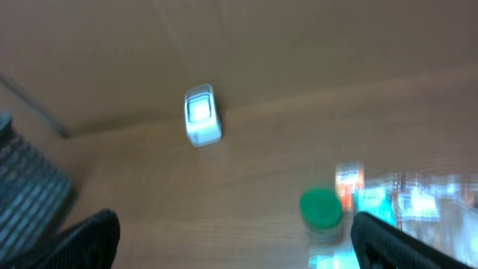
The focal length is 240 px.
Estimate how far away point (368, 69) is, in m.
0.62
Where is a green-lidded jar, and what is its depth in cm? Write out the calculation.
Pixel: (321, 205)
Edge pixels: (321, 188), (321, 242)
Span in pixels = 242 - 188 = 54 px
Physical span: about 9.2 cm
Distance = focal length * physical span / span in pixels = 240 * 9.2 / 54 = 40.9 cm
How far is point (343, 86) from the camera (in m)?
0.67
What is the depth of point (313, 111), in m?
0.64
